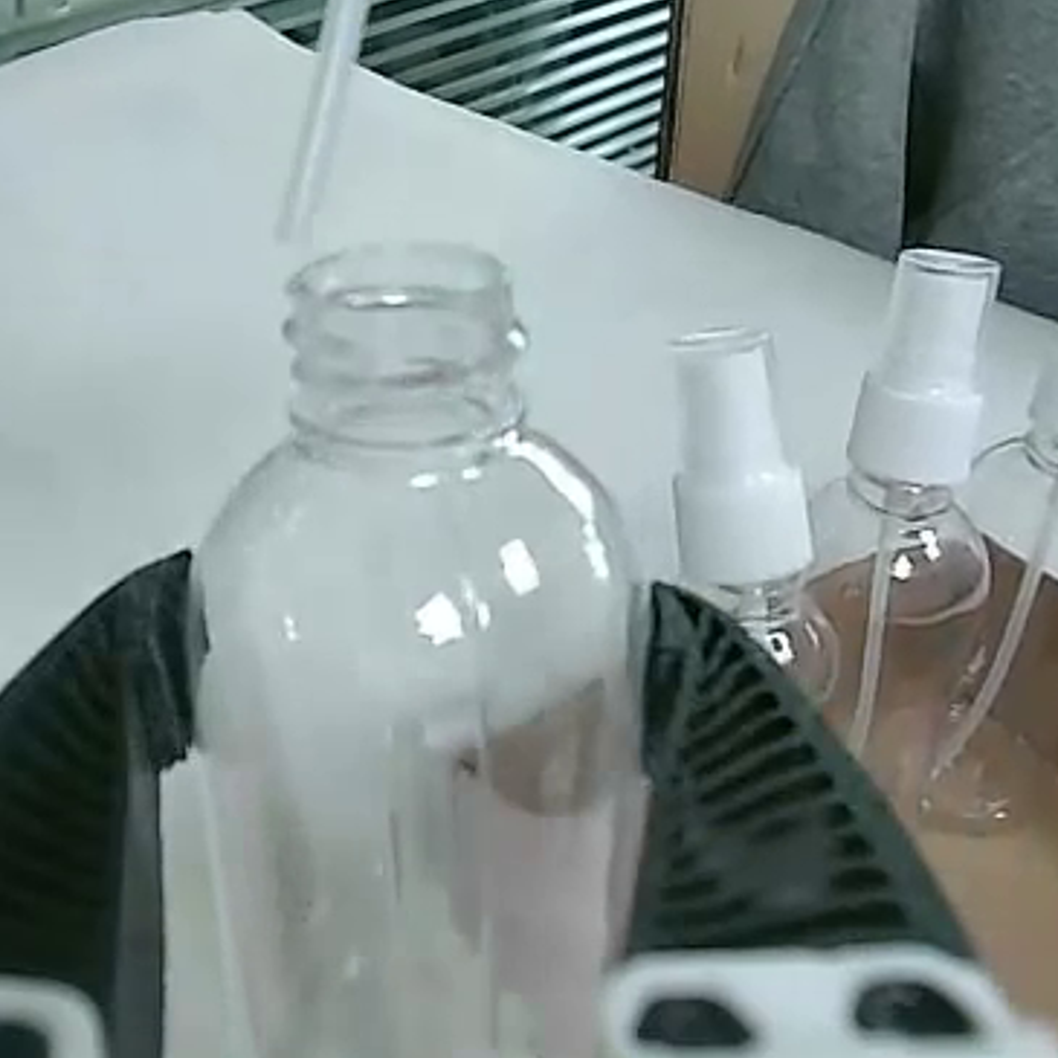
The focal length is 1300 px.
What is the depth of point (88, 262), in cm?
58.6
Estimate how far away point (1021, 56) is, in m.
0.577
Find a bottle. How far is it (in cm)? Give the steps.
Position in the image: (415, 697)
Endpoints: (201, 671), (639, 671)
Apparent size = 639 - 201 = 438 px
Actual size ≈ 4.1 cm
Depth = focal length · actual size / apparent size = 1300 · 4.1 / 438 = 12.2 cm
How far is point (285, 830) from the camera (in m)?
0.123
